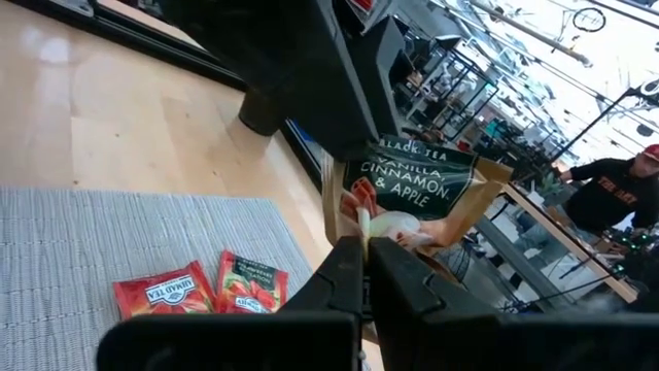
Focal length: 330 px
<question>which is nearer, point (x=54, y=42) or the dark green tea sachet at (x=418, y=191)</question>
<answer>The closer one is the dark green tea sachet at (x=418, y=191).</answer>
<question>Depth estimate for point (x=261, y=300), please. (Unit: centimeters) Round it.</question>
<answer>It's about 27 centimeters away.</answer>
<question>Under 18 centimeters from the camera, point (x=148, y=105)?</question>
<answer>No.</answer>
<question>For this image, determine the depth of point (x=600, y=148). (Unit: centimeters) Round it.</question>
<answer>Approximately 331 centimeters.</answer>
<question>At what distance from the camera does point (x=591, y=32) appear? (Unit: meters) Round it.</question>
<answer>About 3.47 meters.</answer>
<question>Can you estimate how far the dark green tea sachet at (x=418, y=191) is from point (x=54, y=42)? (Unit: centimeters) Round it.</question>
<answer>I'd say 47 centimeters.</answer>
